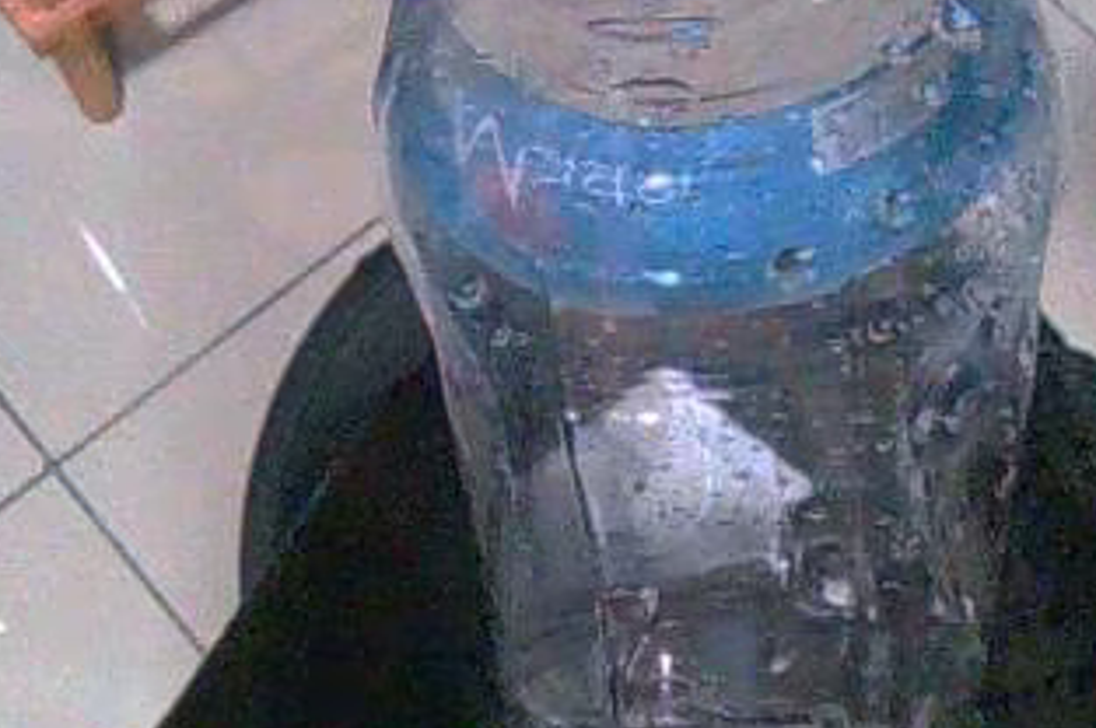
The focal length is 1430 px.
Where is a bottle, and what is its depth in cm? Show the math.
Location: (716, 250)
Opposite edges: (437, 329), (1036, 324)
Span in the image = √((1036 - 437)² + (329 - 324)²) = 599 px
Actual span ≈ 3.1 cm
Depth = focal length × actual span / span in the image = 1430 × 3.1 / 599 = 7.4 cm
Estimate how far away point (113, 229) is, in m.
0.684
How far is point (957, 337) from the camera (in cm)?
7.0
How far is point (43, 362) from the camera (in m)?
0.661
